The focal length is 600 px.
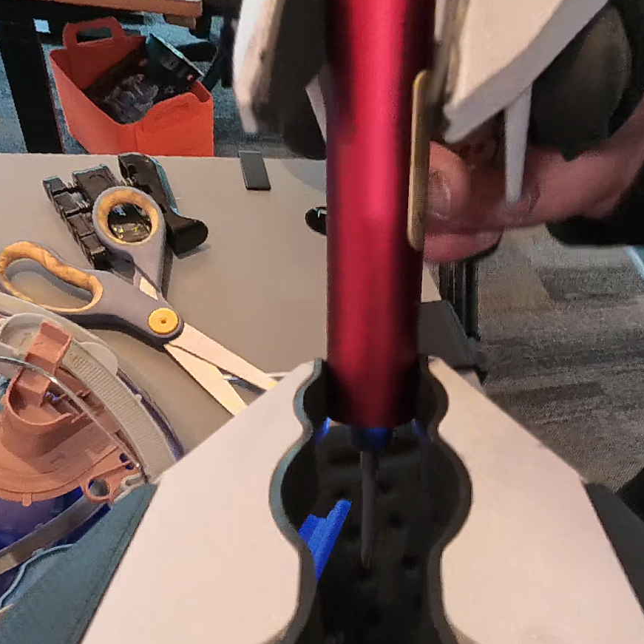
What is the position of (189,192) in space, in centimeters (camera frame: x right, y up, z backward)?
(-9.3, 8.7, -47.1)

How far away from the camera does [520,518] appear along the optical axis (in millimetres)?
81

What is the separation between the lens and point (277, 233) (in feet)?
1.500

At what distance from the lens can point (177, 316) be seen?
36.8 centimetres

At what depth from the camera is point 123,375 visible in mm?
229

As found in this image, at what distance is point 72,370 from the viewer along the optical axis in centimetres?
21.6

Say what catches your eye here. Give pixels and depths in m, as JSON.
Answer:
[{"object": "orange tote", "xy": [134, 94], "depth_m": 1.996}, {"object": "red screwdriver", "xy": [375, 102], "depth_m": 0.117}]

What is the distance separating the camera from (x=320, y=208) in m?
0.483

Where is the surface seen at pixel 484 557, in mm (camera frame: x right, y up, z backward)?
(22, -32, -74)

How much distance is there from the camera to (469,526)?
0.264ft

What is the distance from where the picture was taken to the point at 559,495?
0.085m
